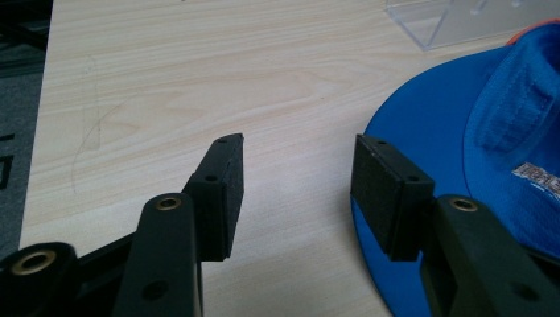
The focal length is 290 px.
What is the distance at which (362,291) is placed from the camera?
0.132 meters

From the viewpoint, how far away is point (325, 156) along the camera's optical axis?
0.561 feet

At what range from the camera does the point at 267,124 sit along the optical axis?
182mm

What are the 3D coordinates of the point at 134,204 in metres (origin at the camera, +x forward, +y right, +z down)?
(0.150, -0.077, 0.024)

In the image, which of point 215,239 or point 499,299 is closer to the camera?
point 499,299

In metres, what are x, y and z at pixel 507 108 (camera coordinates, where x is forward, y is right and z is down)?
(0.150, 0.120, -0.026)

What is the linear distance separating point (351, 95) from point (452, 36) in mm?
104

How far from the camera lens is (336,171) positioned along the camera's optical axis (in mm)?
166

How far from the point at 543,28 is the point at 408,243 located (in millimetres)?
173

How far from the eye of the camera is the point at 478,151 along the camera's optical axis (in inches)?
6.10

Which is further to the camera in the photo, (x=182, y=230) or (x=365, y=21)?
(x=365, y=21)

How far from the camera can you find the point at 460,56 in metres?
0.229

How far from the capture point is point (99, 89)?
0.193m

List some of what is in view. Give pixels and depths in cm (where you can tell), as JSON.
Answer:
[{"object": "clear stand", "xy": [455, 20]}, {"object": "blue cap", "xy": [464, 132], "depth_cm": 15.4}]

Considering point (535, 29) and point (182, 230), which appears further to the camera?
point (535, 29)

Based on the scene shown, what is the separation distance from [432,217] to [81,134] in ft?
0.626

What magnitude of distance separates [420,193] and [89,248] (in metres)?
0.146

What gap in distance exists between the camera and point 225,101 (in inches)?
7.54
